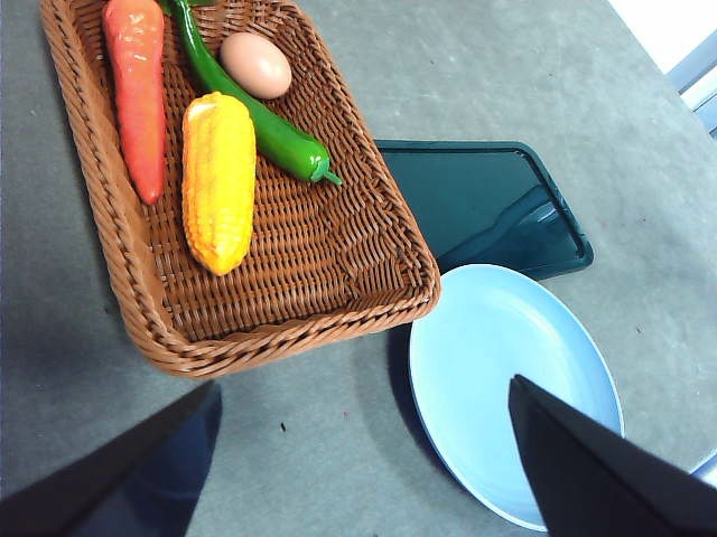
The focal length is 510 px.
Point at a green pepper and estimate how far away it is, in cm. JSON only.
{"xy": [287, 145], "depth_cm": 37.2}
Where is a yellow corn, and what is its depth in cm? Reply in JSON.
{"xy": [217, 128], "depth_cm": 32.7}
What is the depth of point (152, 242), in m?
0.32
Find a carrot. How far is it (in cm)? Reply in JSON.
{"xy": [132, 22], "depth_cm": 32.7}
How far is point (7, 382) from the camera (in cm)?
26.2
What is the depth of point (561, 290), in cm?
50.5
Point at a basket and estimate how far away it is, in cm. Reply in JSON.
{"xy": [337, 267], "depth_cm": 37.7}
